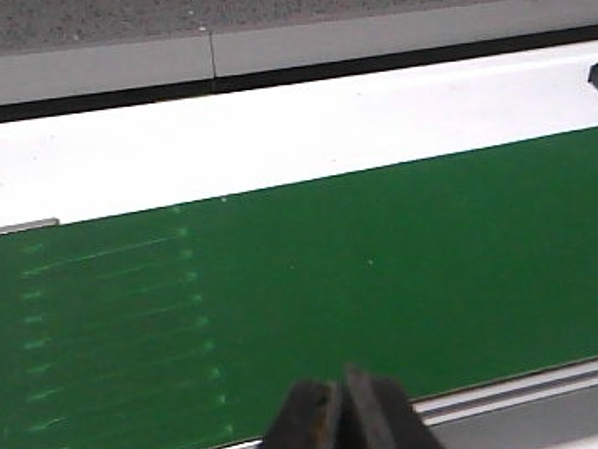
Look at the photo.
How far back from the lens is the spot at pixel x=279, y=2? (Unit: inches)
About 22.8 in
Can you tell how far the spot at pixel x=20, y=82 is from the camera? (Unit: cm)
About 58.6 cm
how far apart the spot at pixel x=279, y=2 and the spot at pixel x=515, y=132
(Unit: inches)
About 7.5 in
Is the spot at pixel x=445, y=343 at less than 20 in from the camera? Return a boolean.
True
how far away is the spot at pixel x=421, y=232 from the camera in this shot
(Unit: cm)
About 42.3 cm
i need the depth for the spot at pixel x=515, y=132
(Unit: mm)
About 588 mm
